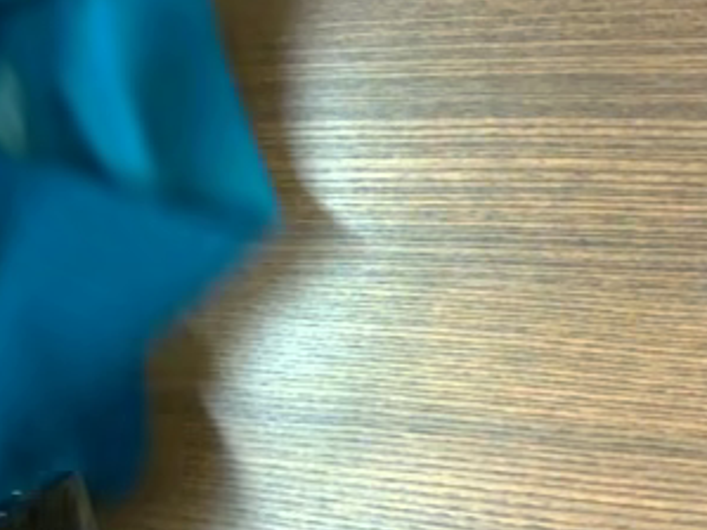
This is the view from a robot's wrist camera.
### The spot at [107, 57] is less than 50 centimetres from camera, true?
Yes

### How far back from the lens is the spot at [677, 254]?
Close to 21.4 centimetres.

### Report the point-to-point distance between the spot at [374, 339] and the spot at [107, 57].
That's roughly 12.3 centimetres.

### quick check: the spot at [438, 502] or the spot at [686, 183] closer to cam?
It's the spot at [686, 183].

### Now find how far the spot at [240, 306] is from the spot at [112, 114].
Close to 7.4 centimetres.

